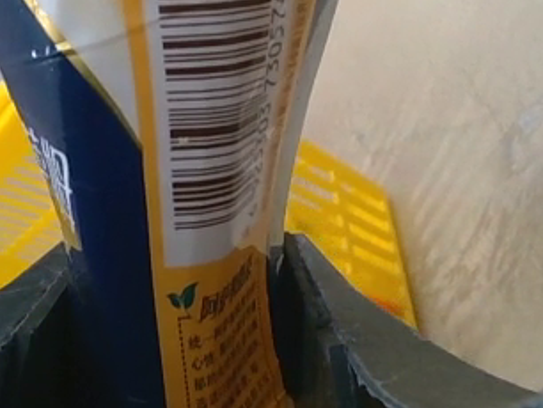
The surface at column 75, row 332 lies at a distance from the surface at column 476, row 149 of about 37 centimetres.
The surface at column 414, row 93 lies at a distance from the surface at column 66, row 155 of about 42 centimetres.
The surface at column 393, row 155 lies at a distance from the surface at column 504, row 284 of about 12 centimetres.
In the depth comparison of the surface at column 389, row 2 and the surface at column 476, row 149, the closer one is the surface at column 476, row 149.
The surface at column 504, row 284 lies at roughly 39 centimetres from the camera.
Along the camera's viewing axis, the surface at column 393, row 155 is 48 centimetres out.
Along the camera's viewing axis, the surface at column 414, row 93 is 47 centimetres out.
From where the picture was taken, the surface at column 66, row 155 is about 8 centimetres away.
